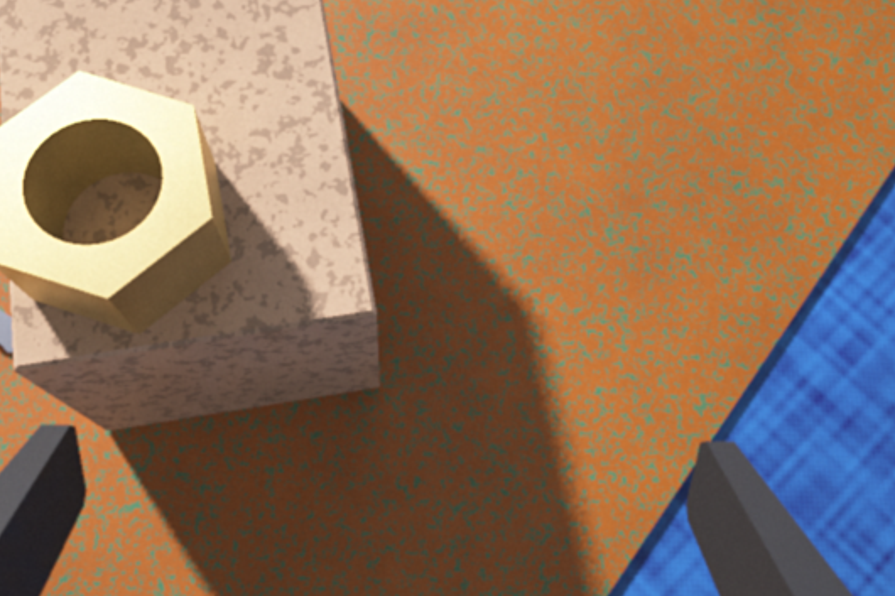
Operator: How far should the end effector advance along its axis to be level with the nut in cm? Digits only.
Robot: 6
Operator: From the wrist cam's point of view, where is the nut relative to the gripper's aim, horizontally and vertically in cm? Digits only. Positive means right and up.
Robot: (-6, 3)
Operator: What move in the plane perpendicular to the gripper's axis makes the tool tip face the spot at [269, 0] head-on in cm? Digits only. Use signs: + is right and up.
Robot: (-3, 5)
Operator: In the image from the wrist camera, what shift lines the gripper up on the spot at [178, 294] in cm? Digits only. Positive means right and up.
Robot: (-4, 1)
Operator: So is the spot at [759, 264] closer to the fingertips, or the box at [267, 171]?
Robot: box
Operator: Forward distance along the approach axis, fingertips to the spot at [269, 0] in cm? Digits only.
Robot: 10
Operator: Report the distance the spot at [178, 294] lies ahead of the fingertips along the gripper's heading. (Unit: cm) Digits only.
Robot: 5
